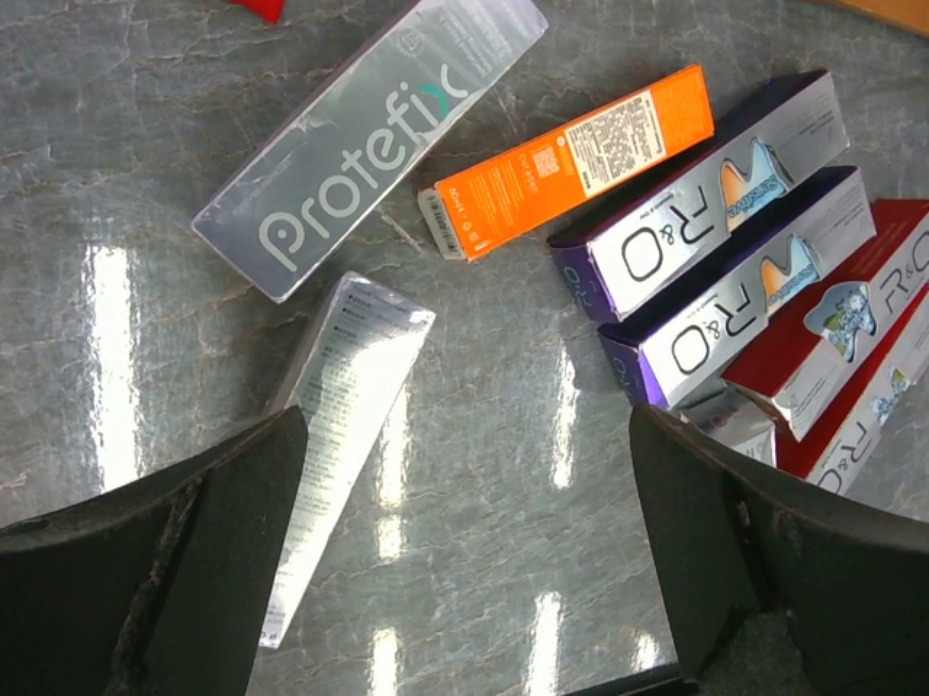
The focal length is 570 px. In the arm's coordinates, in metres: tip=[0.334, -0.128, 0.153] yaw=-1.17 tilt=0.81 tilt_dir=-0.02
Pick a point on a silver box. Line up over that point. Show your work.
Silver box: at (370, 144)
Where the gripper would land: (373, 357)
Gap right in the image ~ 0.000 m
Gap up in the image ~ 0.088 m
Image right, in the arm's axes = (cos(yaw), sin(yaw)) = (cos(-1.17), sin(-1.17)) = (0.390, -0.921)
Image up, in the arm's axes = (-sin(yaw), cos(yaw)) = (0.921, 0.390)
Move = gap right * image right + gap up * image up = 0.000 * (0.390, -0.921) + 0.088 * (0.921, 0.390) = (0.081, 0.034) m
Goal = tip + move = (0.334, -0.128) + (0.081, 0.034) = (0.415, -0.094) m
Distance to move = sqrt(0.081**2 + 0.034**2) = 0.088 m
Lined up before the move (within 0.02 m)? 0.088 >= 0.02, so no
